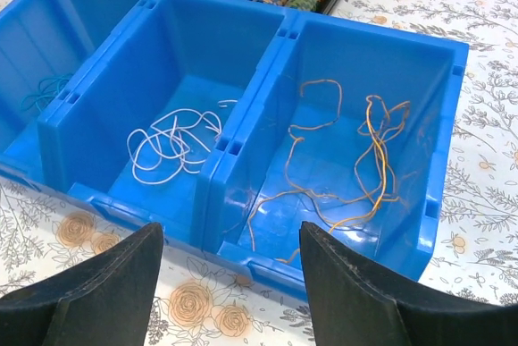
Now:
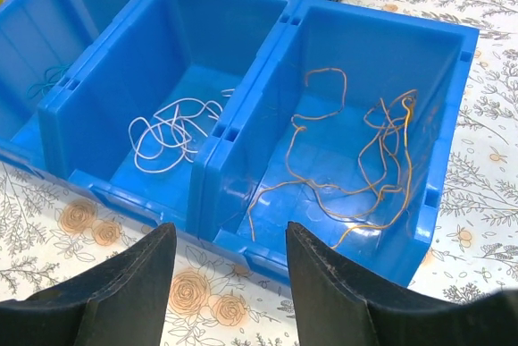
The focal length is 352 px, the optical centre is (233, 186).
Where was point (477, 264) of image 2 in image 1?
[471, 269]
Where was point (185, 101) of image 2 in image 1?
[182, 111]
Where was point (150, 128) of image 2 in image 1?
[148, 139]
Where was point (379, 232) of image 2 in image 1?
[376, 239]
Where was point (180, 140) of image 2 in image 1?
[179, 151]
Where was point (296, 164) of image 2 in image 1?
[294, 173]
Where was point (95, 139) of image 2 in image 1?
[94, 151]
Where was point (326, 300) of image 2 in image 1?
on the gripper
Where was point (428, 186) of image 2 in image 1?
[427, 197]
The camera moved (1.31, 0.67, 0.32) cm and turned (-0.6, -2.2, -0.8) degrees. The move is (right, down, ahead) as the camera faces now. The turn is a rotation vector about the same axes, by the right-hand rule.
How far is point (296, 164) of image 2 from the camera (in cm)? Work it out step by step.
Match in image 1: (294, 173)
Lens distortion: small
With the camera's turn undone = (294, 173) rotated by (0.6, 2.2, 0.8) degrees = (308, 170)
Disparity in x = 308 − 296 = 12 px
Pixels from centre = 308 − 233 = 75 px
Depth = (focal length × move right − pixels from centre × move ahead) ÷ disparity = (352 × 1.31 − 75 × 0.32) ÷ 12 = (461.12 − 24) ÷ 12 = 437.12 ÷ 12 = 36.4 cm
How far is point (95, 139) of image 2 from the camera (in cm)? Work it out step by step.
Match in image 1: (94, 151)
Lens distortion: small
With the camera's turn undone = (94, 151) rotated by (0.6, 2.2, 0.8) degrees = (110, 146)
Disparity in x = 110 − 95 = 15 px
Pixels from centre = 110 − 233 = -123 px
Depth = (focal length × move right − pixels from centre × move ahead) ÷ disparity = (352 × 1.31 − (-123) × 0.32) ÷ 15 = (461.12 − (-39.36)) ÷ 15 = 500.48 ÷ 15 = 33.4 cm
